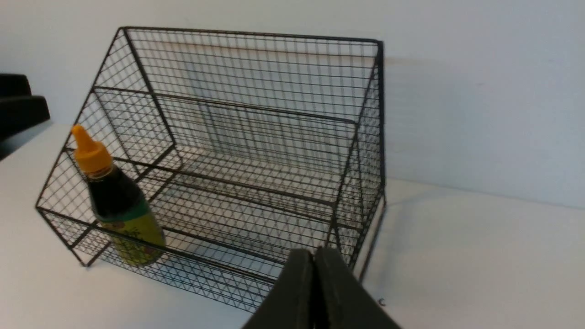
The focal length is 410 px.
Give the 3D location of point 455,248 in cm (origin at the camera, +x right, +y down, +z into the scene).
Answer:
(18.9, 9.4, 51.0)

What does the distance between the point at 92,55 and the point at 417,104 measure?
1.833 feet

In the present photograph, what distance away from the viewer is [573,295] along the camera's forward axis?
44.2 centimetres

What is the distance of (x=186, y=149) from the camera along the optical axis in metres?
0.764

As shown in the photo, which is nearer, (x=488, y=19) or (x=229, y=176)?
(x=488, y=19)

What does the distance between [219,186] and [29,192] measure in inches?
13.69

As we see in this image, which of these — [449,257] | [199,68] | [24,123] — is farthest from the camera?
[199,68]

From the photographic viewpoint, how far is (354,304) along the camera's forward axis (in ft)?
0.277

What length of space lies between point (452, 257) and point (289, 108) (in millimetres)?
299

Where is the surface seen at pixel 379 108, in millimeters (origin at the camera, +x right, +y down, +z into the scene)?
(91, -74, 485)

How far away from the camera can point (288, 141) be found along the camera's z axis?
643 mm

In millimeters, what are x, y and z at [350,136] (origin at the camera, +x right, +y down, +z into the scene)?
(70, -50, 588)

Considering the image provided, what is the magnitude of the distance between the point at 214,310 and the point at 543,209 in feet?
1.418

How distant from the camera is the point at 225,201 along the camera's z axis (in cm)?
62.9

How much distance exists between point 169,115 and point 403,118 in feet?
1.315

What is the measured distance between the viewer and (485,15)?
1.393 ft

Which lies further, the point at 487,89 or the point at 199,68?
the point at 199,68

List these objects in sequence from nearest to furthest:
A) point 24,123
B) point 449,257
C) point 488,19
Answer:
point 24,123, point 488,19, point 449,257

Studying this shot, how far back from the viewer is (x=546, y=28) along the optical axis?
1.344 feet

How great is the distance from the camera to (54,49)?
0.757 meters

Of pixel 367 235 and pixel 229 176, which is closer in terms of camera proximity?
pixel 367 235

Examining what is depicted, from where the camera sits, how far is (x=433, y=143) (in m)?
0.555

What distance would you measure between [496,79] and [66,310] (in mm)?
585
